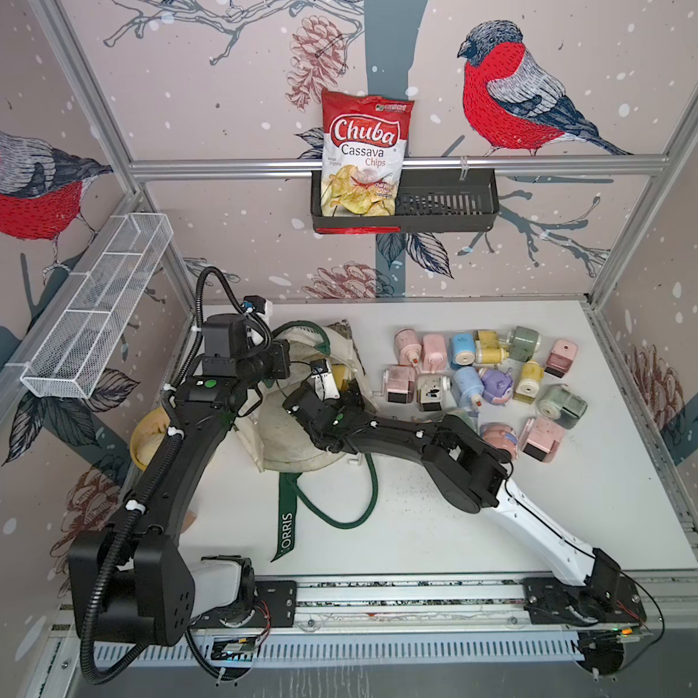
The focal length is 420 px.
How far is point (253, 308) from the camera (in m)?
0.715
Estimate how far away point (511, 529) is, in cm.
64.6
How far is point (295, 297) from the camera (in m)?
1.270
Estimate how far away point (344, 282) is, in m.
1.243
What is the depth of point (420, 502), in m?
0.869
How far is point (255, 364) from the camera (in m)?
0.690
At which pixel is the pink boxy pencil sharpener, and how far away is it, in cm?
(543, 438), 89.8 cm
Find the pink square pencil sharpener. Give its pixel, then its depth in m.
(561, 356), 1.032 m
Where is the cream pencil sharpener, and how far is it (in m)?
(434, 390), 0.977 m
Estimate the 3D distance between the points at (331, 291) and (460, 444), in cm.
71.2
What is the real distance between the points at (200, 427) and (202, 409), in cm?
3.0
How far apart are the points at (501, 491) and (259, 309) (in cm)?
48.6
